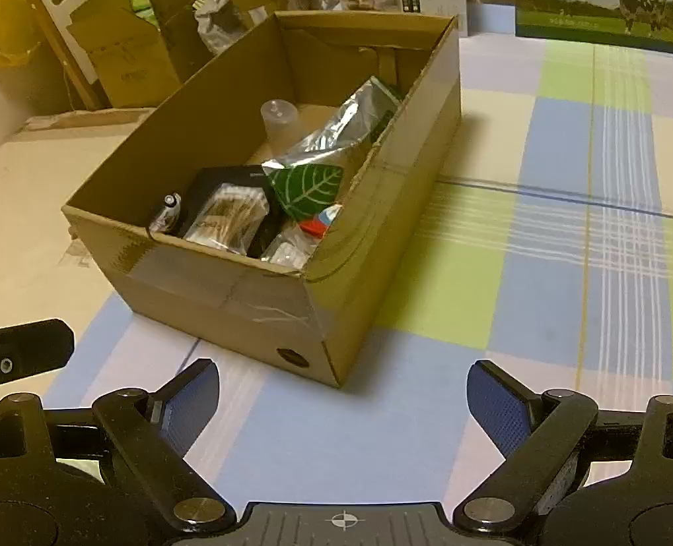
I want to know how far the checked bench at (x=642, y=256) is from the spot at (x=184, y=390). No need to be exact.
40 centimetres

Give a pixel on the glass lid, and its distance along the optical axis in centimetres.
not in frame

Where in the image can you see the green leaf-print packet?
(x=309, y=186)

